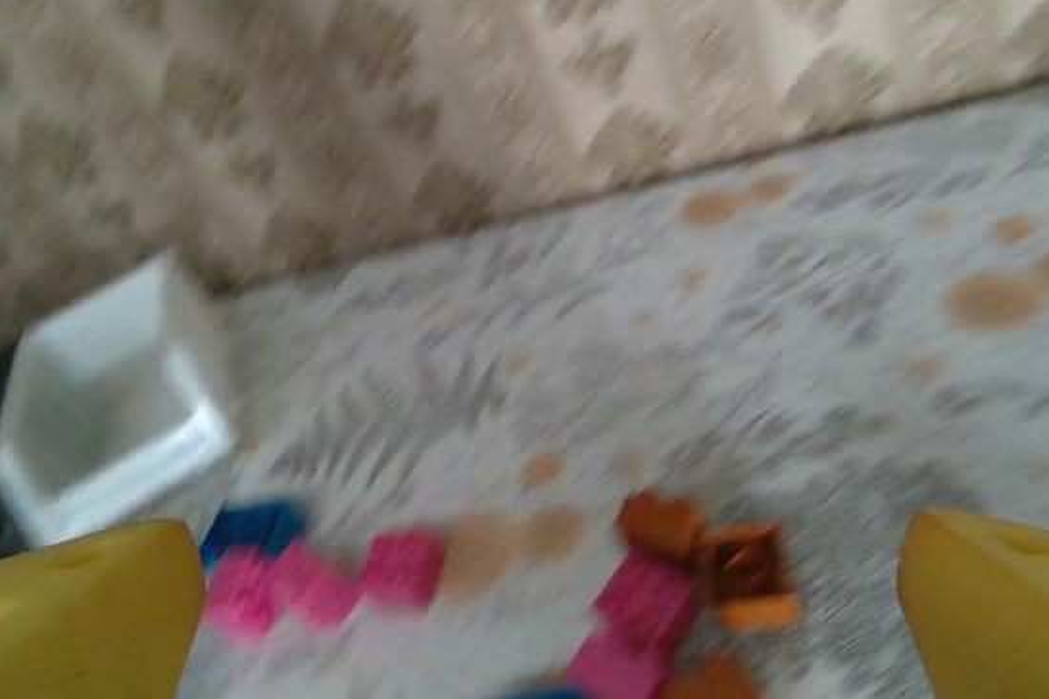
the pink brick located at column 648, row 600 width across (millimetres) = 35
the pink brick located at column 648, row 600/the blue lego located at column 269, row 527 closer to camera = pink brick
